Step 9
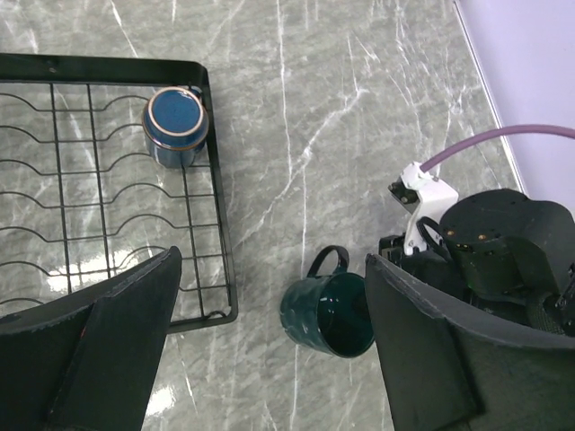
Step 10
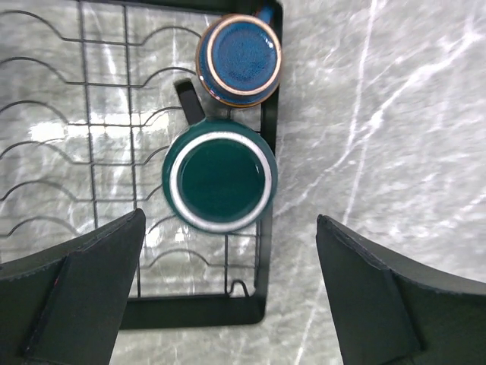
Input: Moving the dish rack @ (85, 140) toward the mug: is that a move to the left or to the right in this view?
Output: right
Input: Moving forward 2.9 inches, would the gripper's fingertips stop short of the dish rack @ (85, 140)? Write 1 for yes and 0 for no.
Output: 1
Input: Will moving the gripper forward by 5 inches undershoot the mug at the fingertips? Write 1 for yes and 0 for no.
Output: 0
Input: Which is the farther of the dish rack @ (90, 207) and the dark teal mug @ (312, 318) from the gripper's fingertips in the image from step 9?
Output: the dish rack
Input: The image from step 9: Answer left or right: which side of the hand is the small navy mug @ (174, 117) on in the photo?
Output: left
